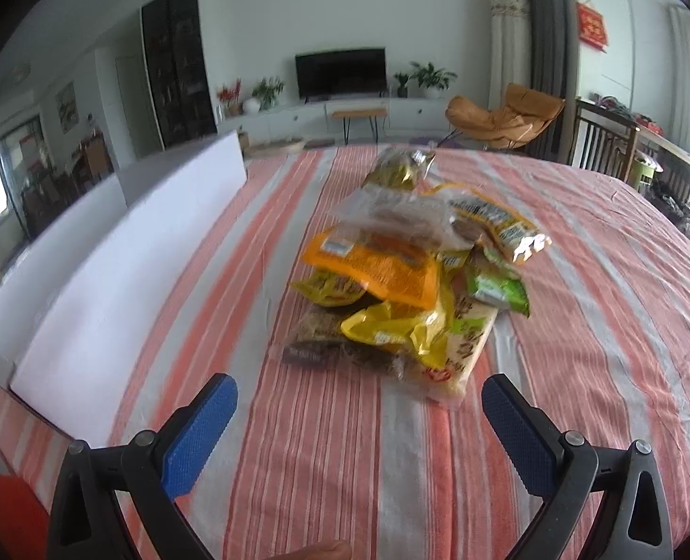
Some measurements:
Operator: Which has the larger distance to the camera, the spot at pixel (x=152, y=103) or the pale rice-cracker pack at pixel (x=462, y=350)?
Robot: the spot at pixel (x=152, y=103)
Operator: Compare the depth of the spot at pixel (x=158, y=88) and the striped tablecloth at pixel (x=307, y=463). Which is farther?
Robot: the spot at pixel (x=158, y=88)
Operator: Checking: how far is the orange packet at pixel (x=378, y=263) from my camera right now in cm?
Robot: approximately 18.6 cm
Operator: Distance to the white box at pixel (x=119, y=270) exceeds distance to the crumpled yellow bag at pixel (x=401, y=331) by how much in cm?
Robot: approximately 2.6 cm
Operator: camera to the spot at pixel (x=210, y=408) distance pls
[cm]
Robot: approximately 8.3 cm
